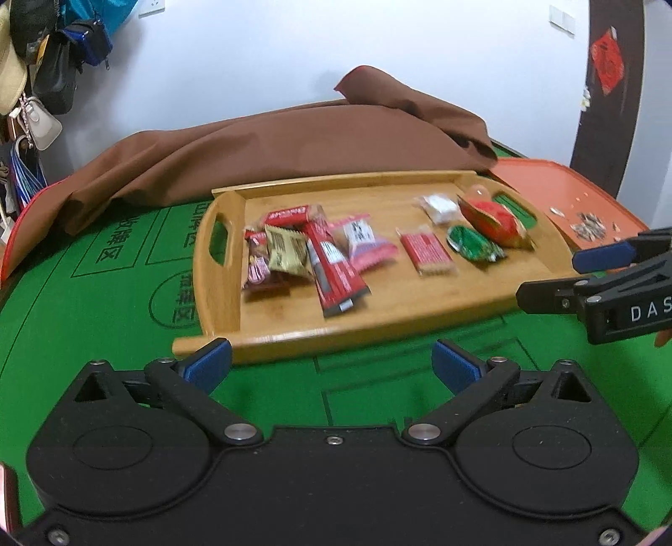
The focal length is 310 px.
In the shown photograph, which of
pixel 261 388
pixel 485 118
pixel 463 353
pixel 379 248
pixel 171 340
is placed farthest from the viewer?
pixel 485 118

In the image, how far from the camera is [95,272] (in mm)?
282

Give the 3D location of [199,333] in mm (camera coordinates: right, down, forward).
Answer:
(-105, 54, 224)

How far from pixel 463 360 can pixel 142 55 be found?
1026mm

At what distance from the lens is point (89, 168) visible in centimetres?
33.5

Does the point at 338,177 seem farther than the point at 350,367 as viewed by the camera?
Yes

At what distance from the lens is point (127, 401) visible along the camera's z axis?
0.200ft

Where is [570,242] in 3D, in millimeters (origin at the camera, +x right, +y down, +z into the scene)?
(305, -28, 322)

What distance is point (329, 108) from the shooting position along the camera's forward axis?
50.2cm

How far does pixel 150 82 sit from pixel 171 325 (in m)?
0.847

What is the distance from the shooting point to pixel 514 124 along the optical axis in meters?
0.996

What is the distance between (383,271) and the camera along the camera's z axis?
26.8 cm

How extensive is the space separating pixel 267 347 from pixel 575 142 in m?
1.634

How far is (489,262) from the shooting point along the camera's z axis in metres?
0.277

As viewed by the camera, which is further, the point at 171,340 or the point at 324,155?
the point at 324,155

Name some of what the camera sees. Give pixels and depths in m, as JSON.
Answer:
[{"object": "wooden tray", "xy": [227, 251], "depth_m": 0.279}, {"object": "rumpled brown cloth", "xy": [272, 142], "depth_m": 0.413}, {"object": "long red bar wrapper", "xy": [334, 268], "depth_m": 0.246}, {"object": "small white packet", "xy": [439, 208], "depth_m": 0.330}]

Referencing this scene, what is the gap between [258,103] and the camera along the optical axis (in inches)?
32.10

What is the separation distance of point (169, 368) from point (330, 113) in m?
0.502
